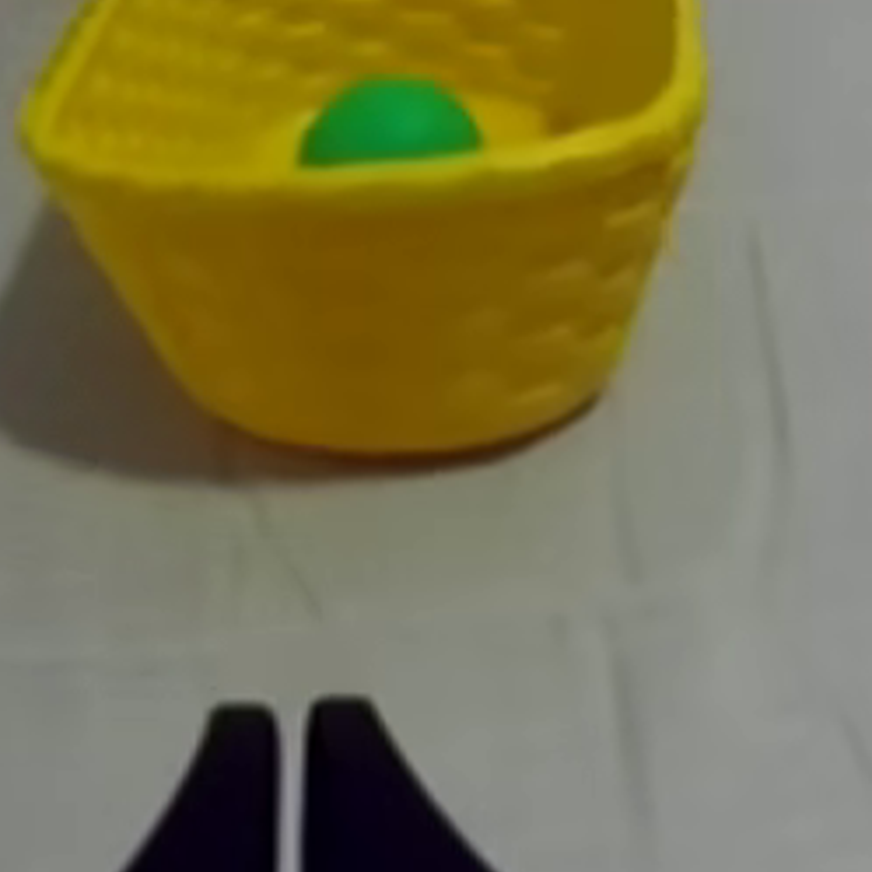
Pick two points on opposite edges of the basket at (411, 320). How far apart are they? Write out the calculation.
True size: about 18.0 cm
Edges: (26, 150), (695, 150)
Size in the image = 695 - 26 = 669 px
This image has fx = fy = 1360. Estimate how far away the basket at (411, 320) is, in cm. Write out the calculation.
Distance = focal length * true size / size in the image = 1360 * 18.0 / 669 = 36.6 cm
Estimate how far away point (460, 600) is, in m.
0.370
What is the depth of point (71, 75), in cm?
40.3
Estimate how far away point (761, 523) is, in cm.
37.5
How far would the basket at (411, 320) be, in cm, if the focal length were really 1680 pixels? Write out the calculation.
Distance = focal length * true size / size in the image = 1680 * 18.0 / 669 = 45.2 cm
